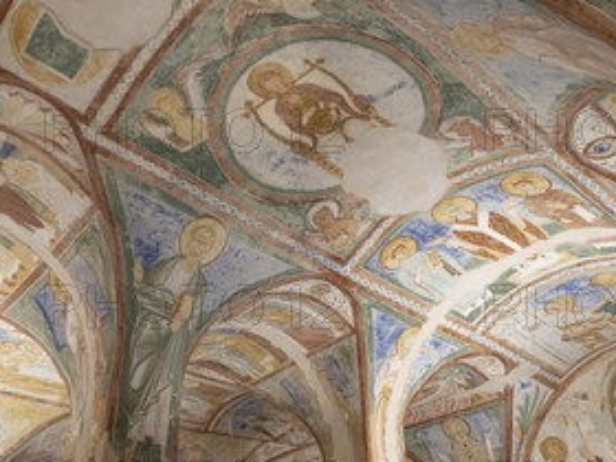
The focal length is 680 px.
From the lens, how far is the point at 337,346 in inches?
385

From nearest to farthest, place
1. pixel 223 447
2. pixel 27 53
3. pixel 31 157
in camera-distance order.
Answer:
pixel 27 53 → pixel 31 157 → pixel 223 447

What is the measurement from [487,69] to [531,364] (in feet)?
22.4

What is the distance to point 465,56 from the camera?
609 cm

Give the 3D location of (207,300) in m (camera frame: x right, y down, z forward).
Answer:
(-1.21, 0.83, 8.06)

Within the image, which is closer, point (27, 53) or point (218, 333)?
point (27, 53)

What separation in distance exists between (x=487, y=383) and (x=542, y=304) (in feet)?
7.23

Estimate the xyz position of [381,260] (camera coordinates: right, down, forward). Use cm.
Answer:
(91, 38, 872)

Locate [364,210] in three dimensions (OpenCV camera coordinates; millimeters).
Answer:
(629, -236, 7986)

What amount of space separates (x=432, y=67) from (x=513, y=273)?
155 inches

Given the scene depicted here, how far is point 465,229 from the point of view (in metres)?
8.40

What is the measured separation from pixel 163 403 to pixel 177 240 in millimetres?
1796

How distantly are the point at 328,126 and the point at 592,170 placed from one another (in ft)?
8.96

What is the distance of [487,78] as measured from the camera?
248 inches

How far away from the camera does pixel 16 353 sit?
10034mm

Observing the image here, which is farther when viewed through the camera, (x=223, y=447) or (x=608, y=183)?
(x=223, y=447)

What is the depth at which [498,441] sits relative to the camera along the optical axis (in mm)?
12320

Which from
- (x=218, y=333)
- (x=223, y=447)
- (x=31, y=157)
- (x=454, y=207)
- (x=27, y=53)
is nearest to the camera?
(x=27, y=53)

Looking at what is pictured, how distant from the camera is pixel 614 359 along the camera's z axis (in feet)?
38.9

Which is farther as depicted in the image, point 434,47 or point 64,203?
point 64,203

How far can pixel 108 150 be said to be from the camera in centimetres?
674

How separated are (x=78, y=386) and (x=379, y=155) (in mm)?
4275

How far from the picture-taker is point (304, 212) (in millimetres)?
7895
